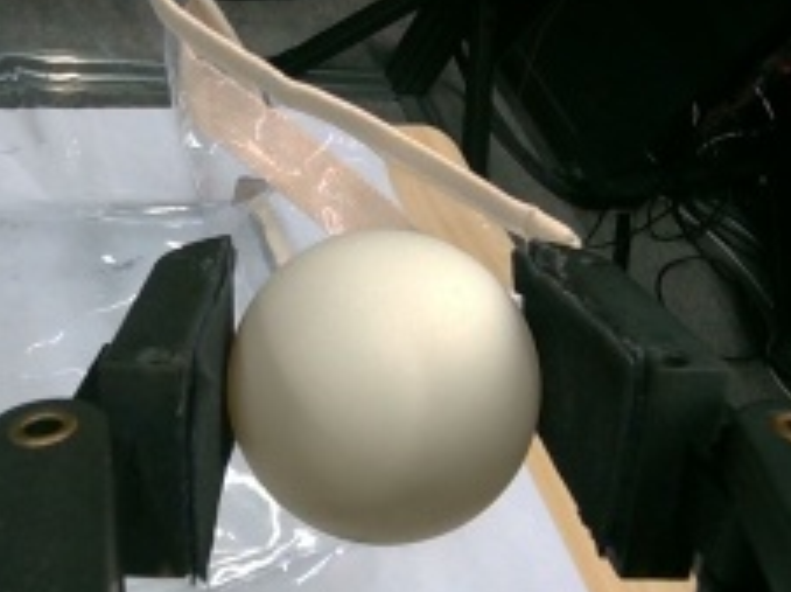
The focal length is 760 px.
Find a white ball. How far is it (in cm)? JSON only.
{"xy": [383, 383], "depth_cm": 8.3}
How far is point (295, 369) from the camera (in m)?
0.085
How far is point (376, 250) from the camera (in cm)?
9.4
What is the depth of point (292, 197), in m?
0.302
